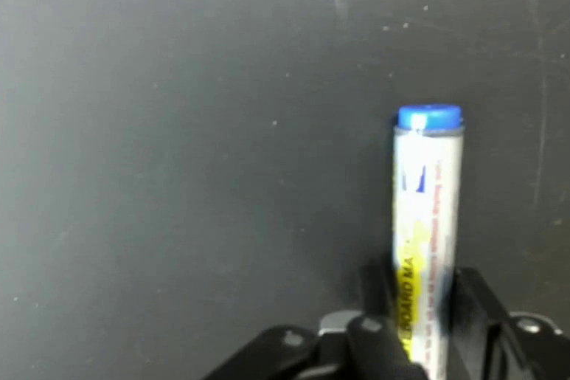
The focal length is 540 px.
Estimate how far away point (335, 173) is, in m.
0.164
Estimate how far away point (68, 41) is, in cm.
14.1
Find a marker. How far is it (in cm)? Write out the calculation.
Location: (427, 195)
Opposite edges: (391, 246), (455, 250)
Span in pixels = sqrt((455 - 391)**2 + (250 - 246)**2) = 64 px
True span ~ 1.9 cm
Distance = focal length * true span / span in pixels = 540 * 1.9 / 64 = 16.0 cm
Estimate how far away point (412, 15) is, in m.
0.151
